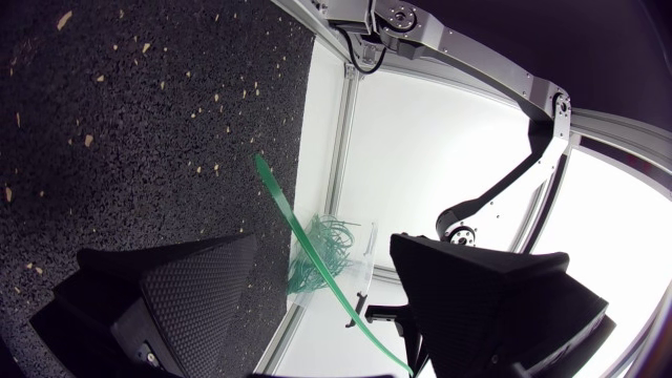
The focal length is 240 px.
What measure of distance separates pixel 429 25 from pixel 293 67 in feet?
0.615

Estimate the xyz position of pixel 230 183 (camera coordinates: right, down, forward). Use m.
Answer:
(-0.089, 0.006, 0.210)

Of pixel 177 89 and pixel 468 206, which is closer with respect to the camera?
pixel 177 89

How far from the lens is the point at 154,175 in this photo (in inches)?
4.75

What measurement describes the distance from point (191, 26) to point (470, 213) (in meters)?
0.380

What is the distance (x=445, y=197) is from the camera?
72.6 cm

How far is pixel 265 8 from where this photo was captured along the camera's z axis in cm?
18.0

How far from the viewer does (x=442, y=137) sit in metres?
0.671

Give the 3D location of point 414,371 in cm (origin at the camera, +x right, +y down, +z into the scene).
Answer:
(9.9, 21.8, 18.9)

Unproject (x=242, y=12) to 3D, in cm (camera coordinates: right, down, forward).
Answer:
(-6.9, -13.6, 15.3)

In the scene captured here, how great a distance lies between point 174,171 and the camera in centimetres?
13.8

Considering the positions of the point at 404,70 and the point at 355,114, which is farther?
the point at 355,114

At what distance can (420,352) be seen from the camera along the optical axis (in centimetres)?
20.2

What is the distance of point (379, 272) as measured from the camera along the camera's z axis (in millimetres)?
836

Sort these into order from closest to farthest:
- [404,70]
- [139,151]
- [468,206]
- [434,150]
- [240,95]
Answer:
[139,151] < [240,95] < [468,206] < [404,70] < [434,150]

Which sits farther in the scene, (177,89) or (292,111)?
(292,111)

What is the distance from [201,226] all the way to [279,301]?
0.349 meters

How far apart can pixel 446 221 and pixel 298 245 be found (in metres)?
0.318

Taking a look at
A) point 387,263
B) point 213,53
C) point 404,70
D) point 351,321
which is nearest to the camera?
point 213,53

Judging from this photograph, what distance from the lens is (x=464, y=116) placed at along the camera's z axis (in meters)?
0.631

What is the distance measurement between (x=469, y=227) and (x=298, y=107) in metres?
0.304

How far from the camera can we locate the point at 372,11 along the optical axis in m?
0.253

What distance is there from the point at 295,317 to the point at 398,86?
0.742 meters
